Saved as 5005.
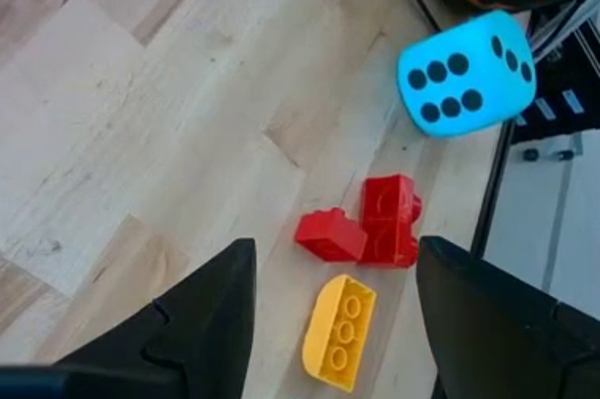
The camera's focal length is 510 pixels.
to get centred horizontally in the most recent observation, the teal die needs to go left.
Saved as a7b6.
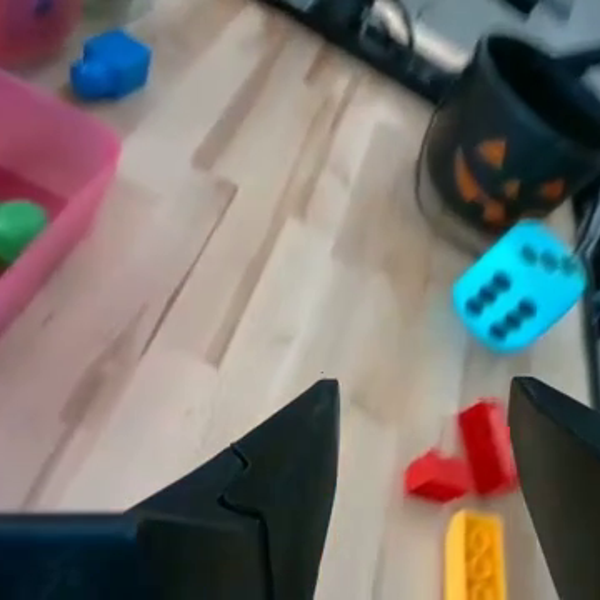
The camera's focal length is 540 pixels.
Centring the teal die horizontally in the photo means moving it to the left.
